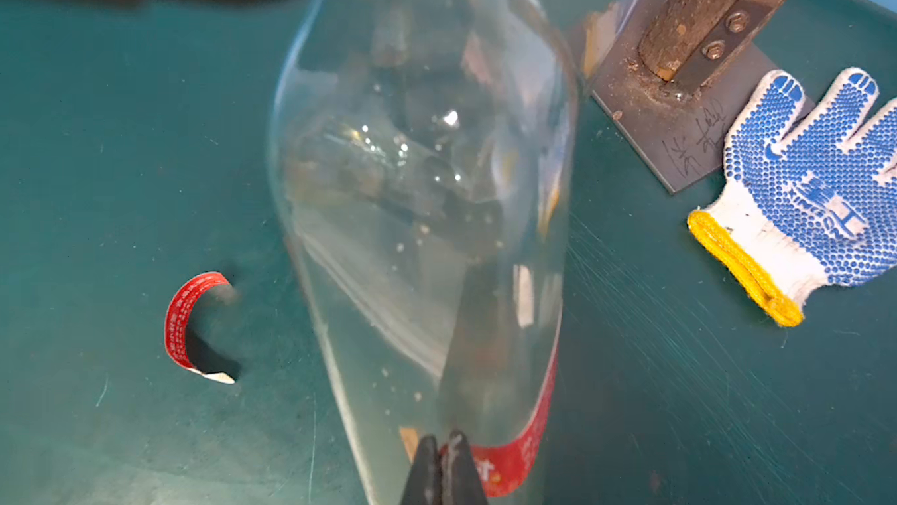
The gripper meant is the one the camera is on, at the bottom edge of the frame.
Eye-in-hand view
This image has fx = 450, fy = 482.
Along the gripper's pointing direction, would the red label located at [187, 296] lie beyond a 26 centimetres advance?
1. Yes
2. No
2.
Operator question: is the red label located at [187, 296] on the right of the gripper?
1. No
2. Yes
1.
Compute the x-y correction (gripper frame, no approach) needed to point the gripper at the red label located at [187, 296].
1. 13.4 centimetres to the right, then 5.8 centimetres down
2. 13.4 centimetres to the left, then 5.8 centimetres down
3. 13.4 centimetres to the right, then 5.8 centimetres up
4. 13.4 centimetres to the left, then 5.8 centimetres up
2.
